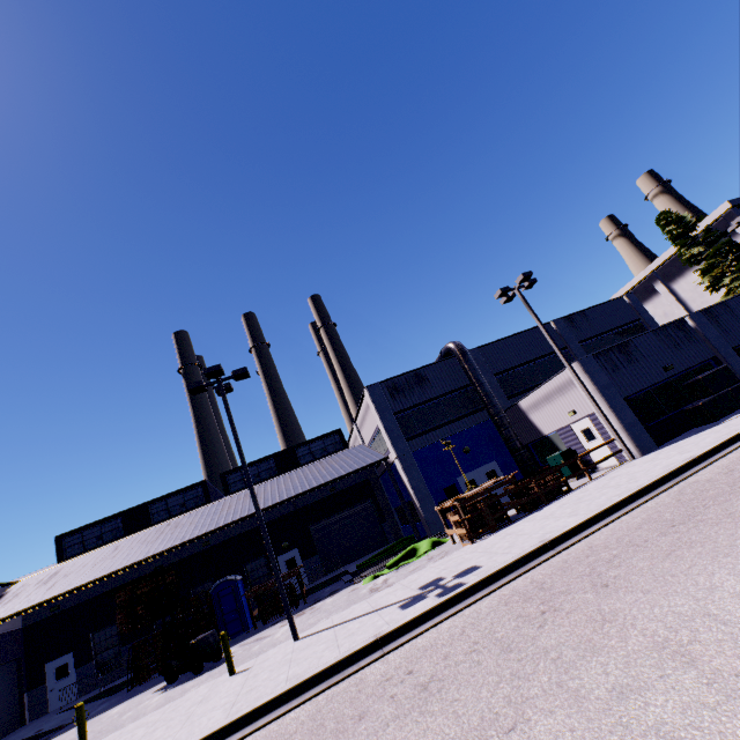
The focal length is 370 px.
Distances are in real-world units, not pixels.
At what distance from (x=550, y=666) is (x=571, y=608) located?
5.40ft

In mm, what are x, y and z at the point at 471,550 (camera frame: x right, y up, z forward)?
(3617, -6469, 13227)

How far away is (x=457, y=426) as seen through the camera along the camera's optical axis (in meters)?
24.5

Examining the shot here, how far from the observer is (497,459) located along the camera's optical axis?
23.9 m

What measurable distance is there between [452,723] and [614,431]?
1569 centimetres

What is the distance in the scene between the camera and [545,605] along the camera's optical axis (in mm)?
6902

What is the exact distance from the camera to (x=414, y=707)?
18.2 feet

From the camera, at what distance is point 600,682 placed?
14.0 ft

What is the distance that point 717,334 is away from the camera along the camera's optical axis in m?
19.8

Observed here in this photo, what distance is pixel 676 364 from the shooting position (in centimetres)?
1888

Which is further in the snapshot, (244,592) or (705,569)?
(244,592)

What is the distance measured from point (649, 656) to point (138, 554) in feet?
80.8

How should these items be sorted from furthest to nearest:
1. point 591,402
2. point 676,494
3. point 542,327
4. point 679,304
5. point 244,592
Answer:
point 679,304, point 244,592, point 542,327, point 591,402, point 676,494

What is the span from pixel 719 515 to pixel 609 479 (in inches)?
307

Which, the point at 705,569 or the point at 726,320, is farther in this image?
the point at 726,320

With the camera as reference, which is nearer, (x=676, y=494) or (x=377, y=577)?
(x=676, y=494)

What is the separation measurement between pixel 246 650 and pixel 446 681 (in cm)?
1284

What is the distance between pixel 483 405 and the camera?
80.5 ft

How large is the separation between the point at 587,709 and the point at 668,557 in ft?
12.7

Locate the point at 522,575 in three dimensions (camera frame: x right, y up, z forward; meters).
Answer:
(3.73, -5.04, 9.09)

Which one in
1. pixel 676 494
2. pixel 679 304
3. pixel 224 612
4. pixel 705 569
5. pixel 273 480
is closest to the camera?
pixel 705 569

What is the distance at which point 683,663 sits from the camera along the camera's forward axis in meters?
3.99

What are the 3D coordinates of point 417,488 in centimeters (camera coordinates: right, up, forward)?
(288, -711, 2220)
